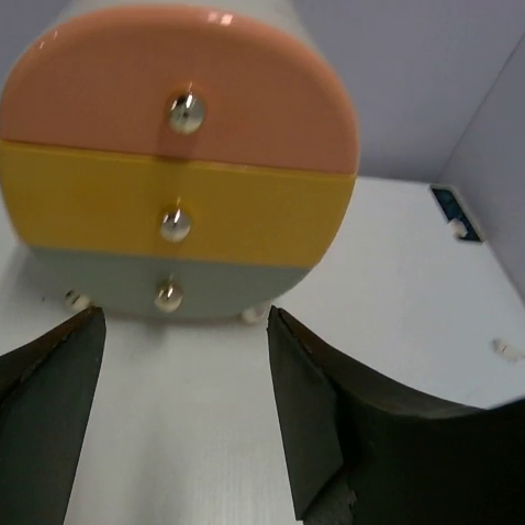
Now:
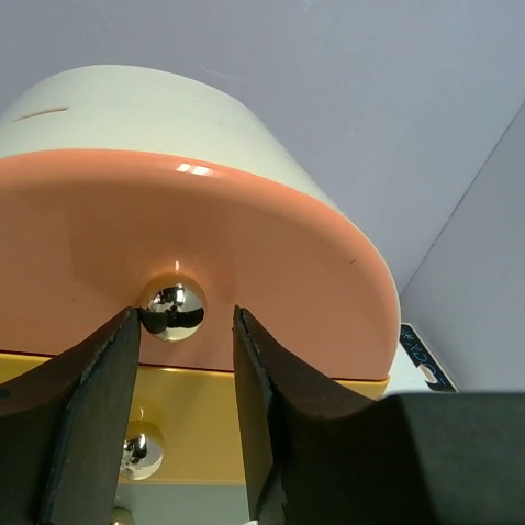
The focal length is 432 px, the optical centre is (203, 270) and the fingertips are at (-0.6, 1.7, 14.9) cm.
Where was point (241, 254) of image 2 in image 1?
[229, 72]
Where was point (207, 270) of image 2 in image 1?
[208, 85]
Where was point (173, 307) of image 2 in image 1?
[185, 110]
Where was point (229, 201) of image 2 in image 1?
[218, 34]
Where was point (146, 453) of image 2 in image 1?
[179, 222]
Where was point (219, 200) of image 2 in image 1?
[214, 34]
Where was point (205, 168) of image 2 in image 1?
[215, 14]
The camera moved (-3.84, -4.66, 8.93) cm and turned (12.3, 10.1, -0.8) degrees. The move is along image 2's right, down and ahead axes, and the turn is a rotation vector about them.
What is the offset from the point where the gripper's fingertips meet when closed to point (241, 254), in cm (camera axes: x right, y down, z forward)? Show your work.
In image 1: (229, 72)
Lens distortion: small
Corrected for the turn = (229, 72) rotated by (-12.3, -10.1, 0.8) degrees = (155, 175)
Shift in x = 155 - 241 = -86 px
Pixels from centre = 155 - 203 = -48 px
Depth = (focal length · move right - pixels from centre · move ahead) / shift = (432 · (-3.84) - (-48) · 8.93) / (-86) = (-1658.88 - (-428.64)) / (-86) = -1230.24 / (-86) = 14.3 cm
Right of the camera = (x - centre x) · depth / focal length = (241 - 203) · 14.3 / 432 = 1.3 cm
Down from the camera = (y - centre y) · depth / focal length = (254 - 270) · 14.3 / 432 = -0.5 cm
Offset = (right, down, depth) - fingertips = (1.3, -0.5, 14.3) - (-0.6, 1.7, 14.9) = (1.9, -2.2, -0.6) cm
Between the fingers? no
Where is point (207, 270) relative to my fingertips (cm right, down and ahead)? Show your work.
In image 1: (208, 85)
Lens distortion: small
Corrected for the turn = (208, 85) rotated by (-12.3, -10.1, 0.8) degrees = (135, 185)
Shift in y = 185 - 270 = -85 px
Pixels from centre = 185 - 270 = -85 px
Depth = (focal length · move down - pixels from centre · move ahead) / shift = (432 · (-4.66) - (-85) · 8.93) / (-85) = (-2013.12 - (-759.05)) / (-85) = -1254.07 / (-85) = 14.8 cm
Right of the camera = (x - centre x) · depth / focal length = (207 - 203) · 14.8 / 432 = 0.1 cm
Down from the camera = (y - centre y) · depth / focal length = (270 - 270) · 14.8 / 432 = 0.0 cm
Offset = (right, down, depth) - fingertips = (0.1, 0.0, 14.8) - (-0.6, 1.7, 14.9) = (0.7, -1.7, -0.1) cm
Between the fingers? maybe
